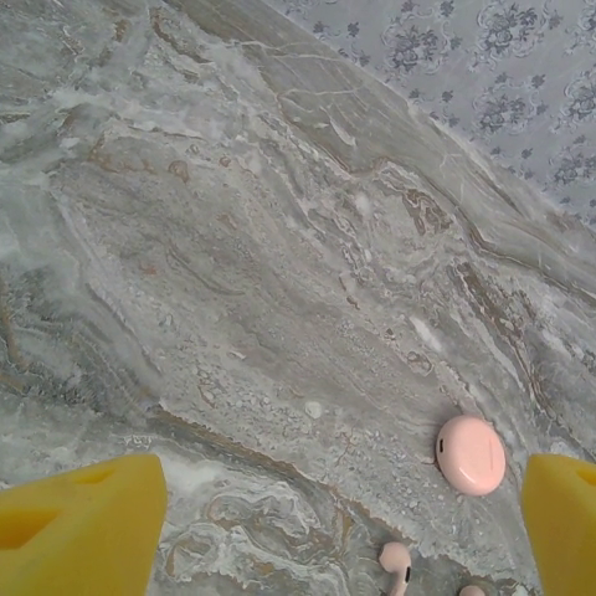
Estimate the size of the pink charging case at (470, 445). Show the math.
Real size ≈ 4.8 cm
Edge pixels: (470, 416), (470, 494)
Size in the image = 494 - 416 = 78 px
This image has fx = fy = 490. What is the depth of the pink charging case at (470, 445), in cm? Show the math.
Distance = focal length × real size / size in the image = 490 × 4.8 / 78 = 30.2 cm
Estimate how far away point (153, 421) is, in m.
0.23
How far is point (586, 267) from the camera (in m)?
0.53
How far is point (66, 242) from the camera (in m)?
0.25
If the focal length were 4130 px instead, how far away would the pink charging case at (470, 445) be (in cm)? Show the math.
Distance = focal length × real size / size in the image = 4130 × 4.8 / 78 = 254.2 cm
